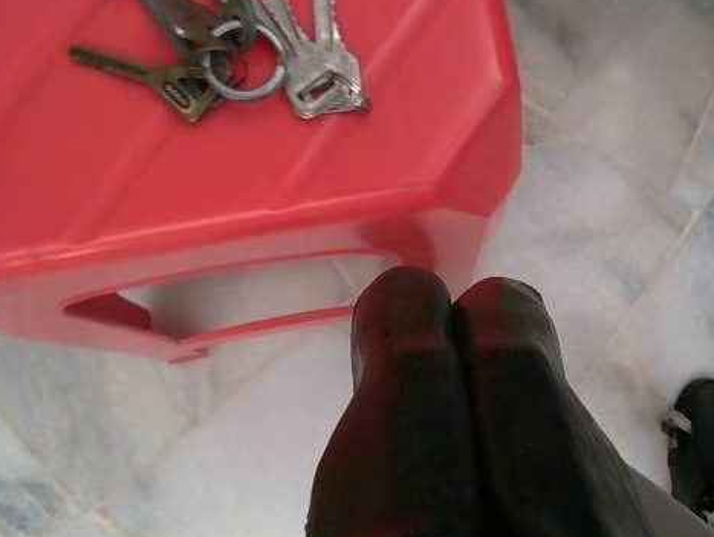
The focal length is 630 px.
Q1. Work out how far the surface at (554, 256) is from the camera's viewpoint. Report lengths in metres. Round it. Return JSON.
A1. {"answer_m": 0.65}

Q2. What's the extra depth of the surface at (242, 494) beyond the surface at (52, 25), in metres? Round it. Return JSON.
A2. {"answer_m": 0.41}

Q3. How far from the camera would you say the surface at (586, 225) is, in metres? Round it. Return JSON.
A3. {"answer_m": 0.65}

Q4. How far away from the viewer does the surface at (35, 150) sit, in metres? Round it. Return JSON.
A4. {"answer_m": 0.22}

